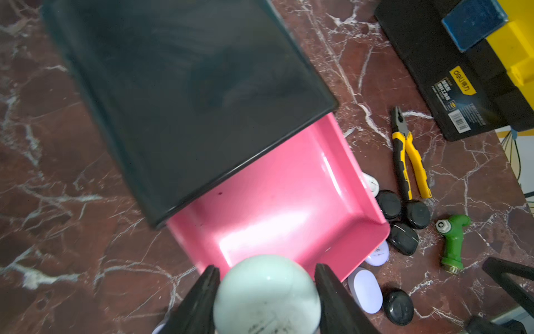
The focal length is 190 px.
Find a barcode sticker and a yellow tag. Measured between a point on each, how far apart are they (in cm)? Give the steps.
Barcode sticker: at (459, 121), depth ≈ 36.2 cm
Yellow tag: at (462, 84), depth ≈ 33.8 cm
Difference in the image plane ≈ 6.0 cm
Depth difference = 36.2 − 33.8 = 2.4 cm
Distance = √(difference in the image plane² + depth difference²) = √(6.0² + 2.4²) = 6.5 cm
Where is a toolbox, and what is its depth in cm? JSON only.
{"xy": [418, 52], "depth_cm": 38.3}
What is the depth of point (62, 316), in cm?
25.2
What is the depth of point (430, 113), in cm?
40.8
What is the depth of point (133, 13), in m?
0.15
